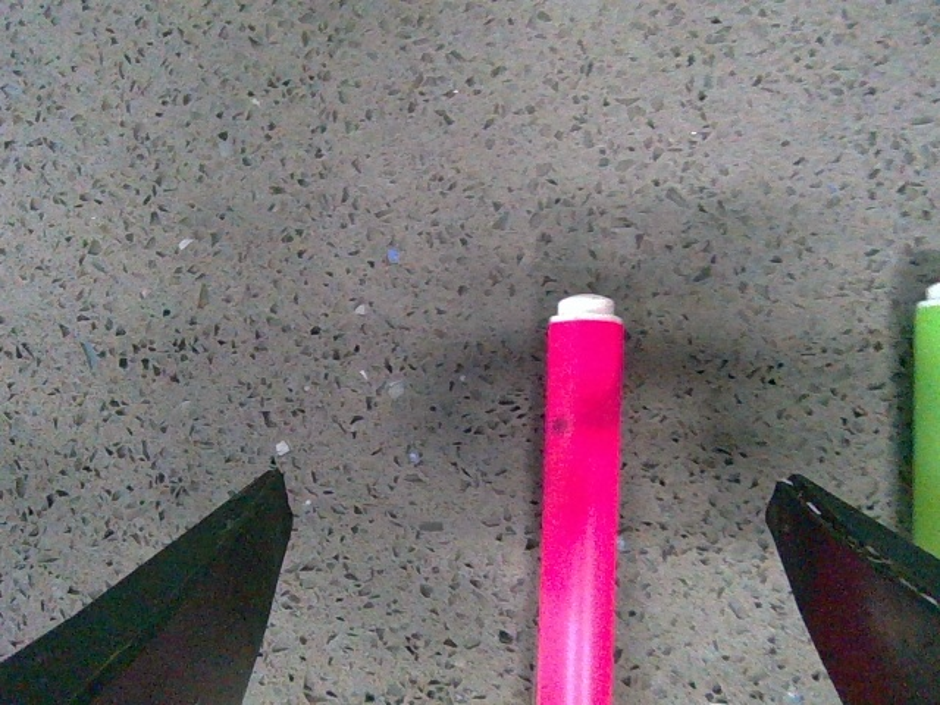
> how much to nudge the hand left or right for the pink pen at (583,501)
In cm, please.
Right by 1.5 centimetres.
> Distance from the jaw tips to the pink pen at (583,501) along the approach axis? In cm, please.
1.3 centimetres.
